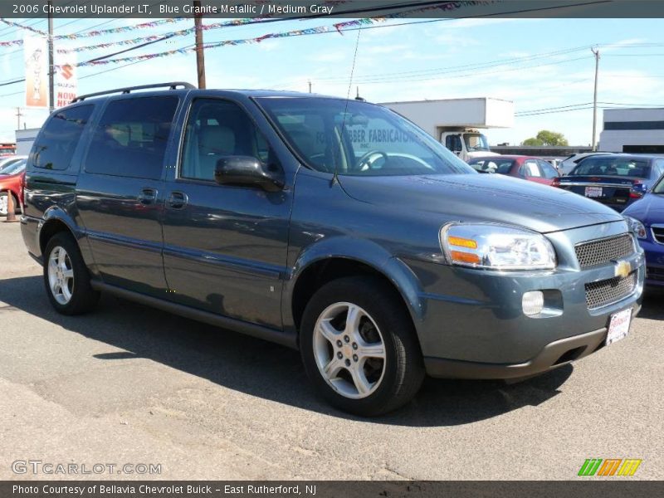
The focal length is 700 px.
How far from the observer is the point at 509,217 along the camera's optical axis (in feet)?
11.8

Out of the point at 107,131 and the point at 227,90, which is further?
the point at 107,131

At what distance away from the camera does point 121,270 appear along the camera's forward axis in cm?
541

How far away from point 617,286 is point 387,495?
6.08ft

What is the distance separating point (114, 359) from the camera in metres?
4.96

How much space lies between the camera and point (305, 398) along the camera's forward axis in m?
4.22

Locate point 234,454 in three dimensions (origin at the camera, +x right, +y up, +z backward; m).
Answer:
(-0.47, -1.00, -3.41)

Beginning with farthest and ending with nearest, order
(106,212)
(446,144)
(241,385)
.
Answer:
(446,144)
(106,212)
(241,385)

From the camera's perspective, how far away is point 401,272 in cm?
362

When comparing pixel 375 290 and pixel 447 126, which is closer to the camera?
pixel 375 290

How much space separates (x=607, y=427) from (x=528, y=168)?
39.4 ft

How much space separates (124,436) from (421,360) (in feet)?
5.18

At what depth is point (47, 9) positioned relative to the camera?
27375mm

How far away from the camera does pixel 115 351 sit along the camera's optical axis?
518 centimetres

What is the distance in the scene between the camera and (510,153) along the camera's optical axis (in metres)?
60.0

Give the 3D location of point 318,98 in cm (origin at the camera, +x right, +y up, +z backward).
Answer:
(-10, 107, -500)

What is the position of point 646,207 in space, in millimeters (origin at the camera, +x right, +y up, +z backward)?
(3078, 402, -6871)

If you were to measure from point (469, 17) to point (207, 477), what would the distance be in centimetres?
1081

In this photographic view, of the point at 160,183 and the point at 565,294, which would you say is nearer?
the point at 565,294

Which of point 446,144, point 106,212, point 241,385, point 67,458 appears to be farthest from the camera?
point 446,144

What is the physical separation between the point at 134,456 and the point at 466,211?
2.05 m

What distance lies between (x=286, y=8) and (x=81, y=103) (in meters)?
8.56

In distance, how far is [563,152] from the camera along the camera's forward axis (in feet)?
224
